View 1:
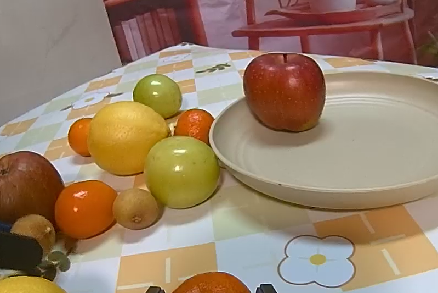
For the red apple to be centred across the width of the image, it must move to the left.
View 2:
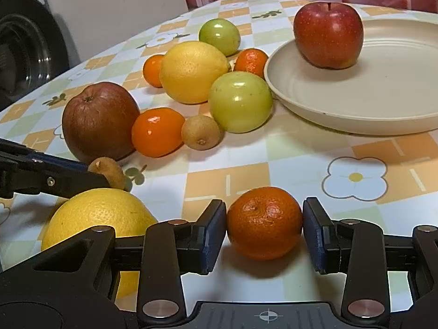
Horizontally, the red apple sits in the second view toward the right.
